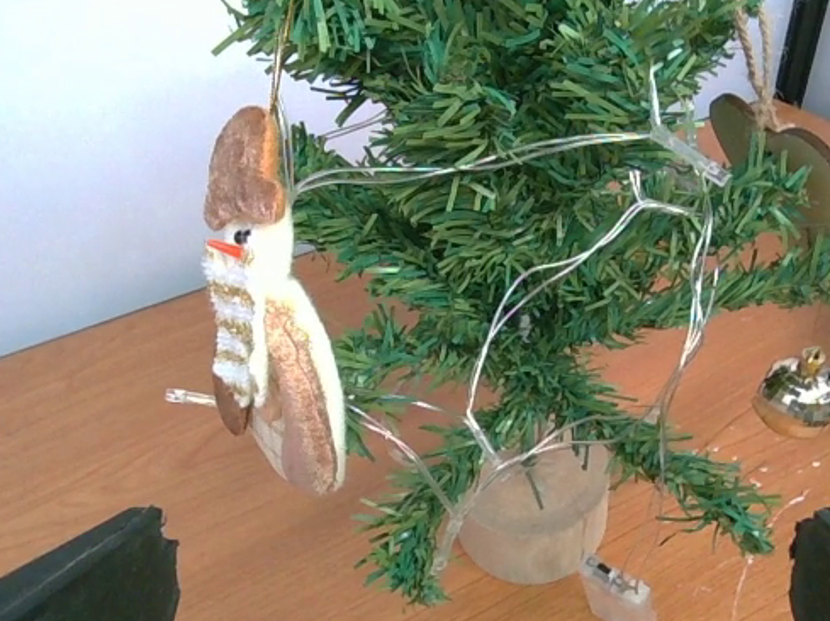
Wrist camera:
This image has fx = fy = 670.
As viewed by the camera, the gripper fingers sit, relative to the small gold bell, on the left.
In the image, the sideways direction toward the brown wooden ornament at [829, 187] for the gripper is right.
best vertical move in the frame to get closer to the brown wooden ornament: up
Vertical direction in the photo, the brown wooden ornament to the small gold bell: down.
